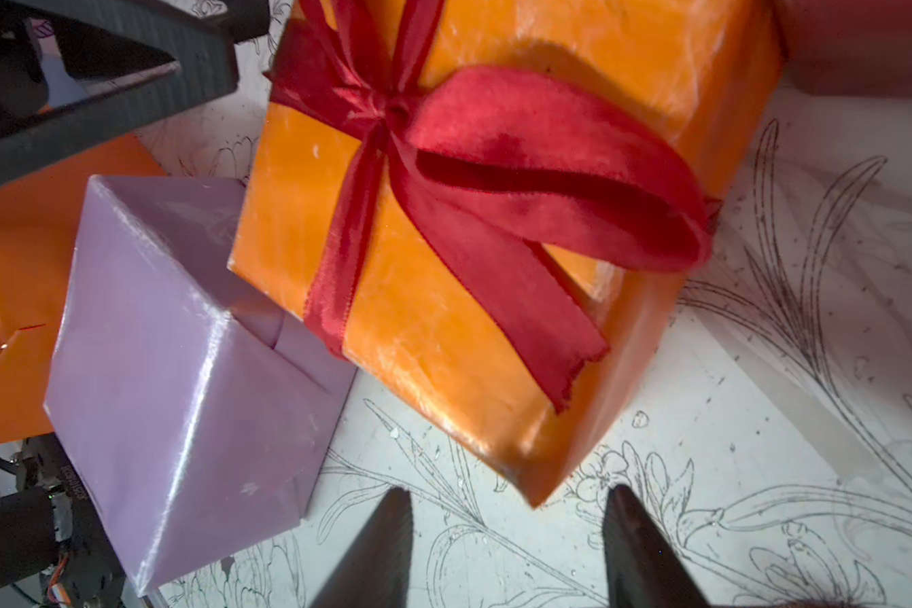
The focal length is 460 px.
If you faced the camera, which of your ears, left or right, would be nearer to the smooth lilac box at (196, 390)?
right

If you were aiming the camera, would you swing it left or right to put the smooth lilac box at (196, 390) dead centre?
left

